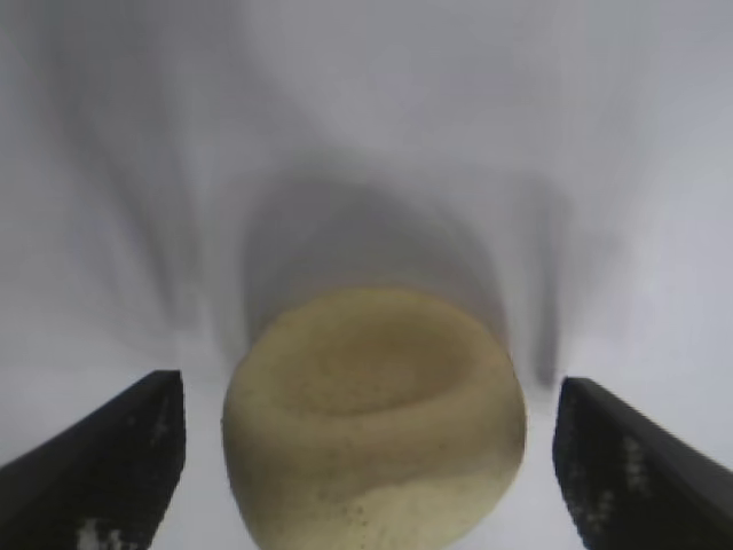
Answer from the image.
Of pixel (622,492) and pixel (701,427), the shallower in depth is pixel (622,492).
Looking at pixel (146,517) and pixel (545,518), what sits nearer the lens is pixel (146,517).
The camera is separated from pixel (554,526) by 15.7 cm.
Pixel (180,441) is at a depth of 11.8 cm.
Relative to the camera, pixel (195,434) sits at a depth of 15.3 cm.
